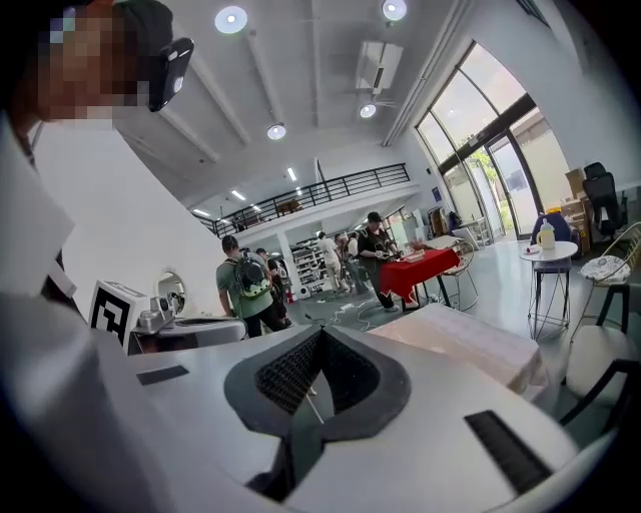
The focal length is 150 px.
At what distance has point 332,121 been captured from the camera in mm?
4587

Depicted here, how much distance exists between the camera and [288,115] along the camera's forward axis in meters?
4.068

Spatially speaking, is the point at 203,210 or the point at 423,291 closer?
the point at 423,291

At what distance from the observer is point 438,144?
334.9 centimetres

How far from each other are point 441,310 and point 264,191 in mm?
8403

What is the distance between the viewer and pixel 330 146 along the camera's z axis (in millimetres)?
5115

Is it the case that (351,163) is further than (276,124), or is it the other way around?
(351,163)

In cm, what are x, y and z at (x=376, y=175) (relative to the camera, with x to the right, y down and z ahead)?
(192.3, -268.8, 495.2)

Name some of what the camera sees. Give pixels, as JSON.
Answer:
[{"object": "table", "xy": [470, 340]}]

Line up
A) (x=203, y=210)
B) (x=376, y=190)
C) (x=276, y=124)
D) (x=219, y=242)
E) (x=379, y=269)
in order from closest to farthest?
(x=379, y=269), (x=219, y=242), (x=276, y=124), (x=376, y=190), (x=203, y=210)

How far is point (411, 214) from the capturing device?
524.6 centimetres

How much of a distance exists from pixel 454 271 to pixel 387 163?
510.4cm

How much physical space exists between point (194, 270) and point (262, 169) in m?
4.851

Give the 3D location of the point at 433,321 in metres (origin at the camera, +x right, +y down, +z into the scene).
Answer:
(0.542, 0.344, 0.608)

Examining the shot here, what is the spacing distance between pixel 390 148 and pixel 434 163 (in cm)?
201.4

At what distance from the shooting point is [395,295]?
264.7 centimetres

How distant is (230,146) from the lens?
467.9cm

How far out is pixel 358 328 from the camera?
1969 millimetres
